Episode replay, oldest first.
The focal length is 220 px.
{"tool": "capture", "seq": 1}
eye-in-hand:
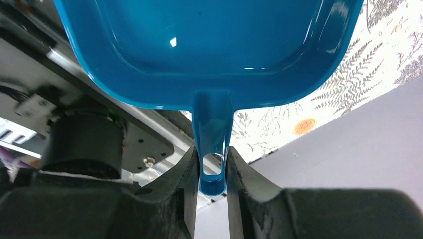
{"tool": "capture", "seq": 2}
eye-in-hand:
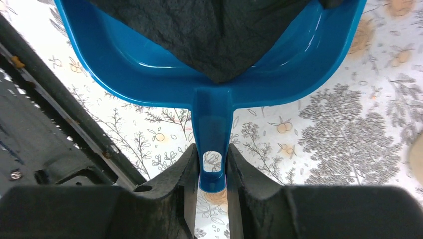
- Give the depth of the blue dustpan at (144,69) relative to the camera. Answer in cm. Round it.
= 11
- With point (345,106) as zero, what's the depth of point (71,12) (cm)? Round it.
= -12
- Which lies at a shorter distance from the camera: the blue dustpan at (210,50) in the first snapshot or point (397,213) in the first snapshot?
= point (397,213) in the first snapshot
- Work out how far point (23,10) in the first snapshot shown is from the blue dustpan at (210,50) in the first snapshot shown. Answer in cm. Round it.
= 14
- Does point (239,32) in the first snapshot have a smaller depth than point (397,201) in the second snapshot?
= No
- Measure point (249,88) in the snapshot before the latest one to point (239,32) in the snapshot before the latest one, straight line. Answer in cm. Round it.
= 3
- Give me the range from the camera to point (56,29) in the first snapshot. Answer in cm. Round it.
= 16
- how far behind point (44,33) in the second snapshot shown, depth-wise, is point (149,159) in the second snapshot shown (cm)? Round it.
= 6
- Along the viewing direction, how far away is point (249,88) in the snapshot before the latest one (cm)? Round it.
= 11
